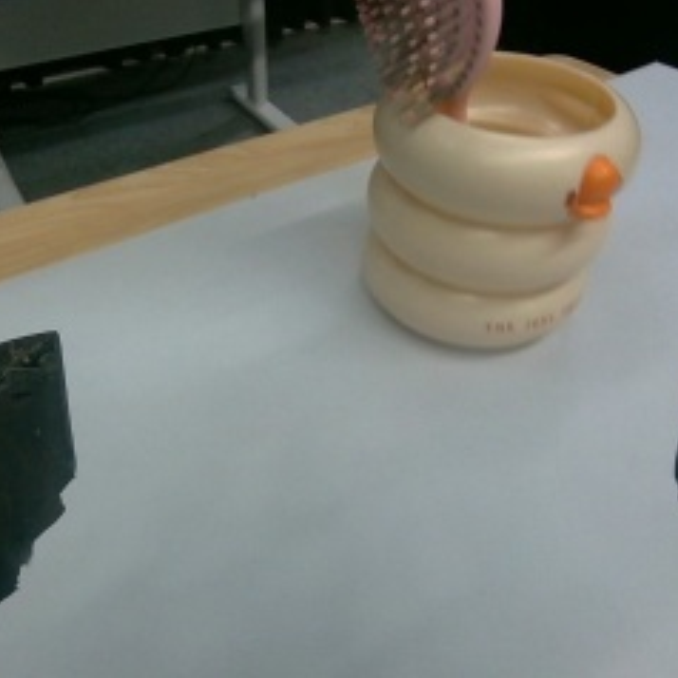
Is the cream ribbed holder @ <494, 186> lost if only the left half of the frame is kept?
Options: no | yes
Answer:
yes
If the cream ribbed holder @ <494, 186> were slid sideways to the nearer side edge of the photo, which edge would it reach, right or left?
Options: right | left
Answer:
right
